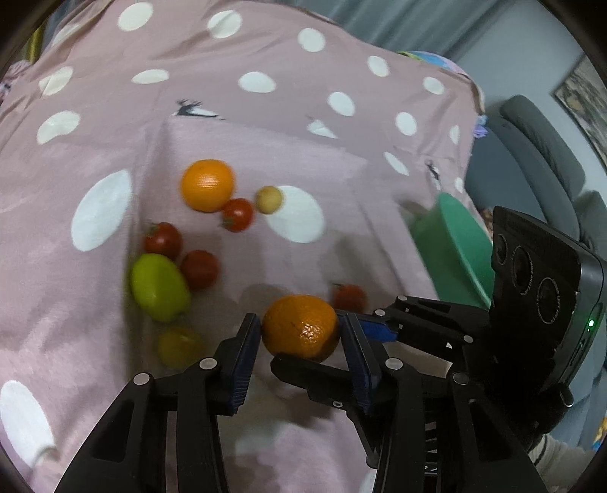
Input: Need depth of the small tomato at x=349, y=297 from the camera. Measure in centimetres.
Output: approximately 19 cm
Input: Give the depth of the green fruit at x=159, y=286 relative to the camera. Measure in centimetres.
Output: approximately 12 cm
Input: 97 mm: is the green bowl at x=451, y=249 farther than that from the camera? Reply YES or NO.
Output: YES
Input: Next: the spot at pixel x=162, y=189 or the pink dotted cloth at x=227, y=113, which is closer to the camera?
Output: the spot at pixel x=162, y=189
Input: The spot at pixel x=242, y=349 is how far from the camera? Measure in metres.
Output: approximately 0.09 m
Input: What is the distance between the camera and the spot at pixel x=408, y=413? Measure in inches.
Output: approximately 2 in
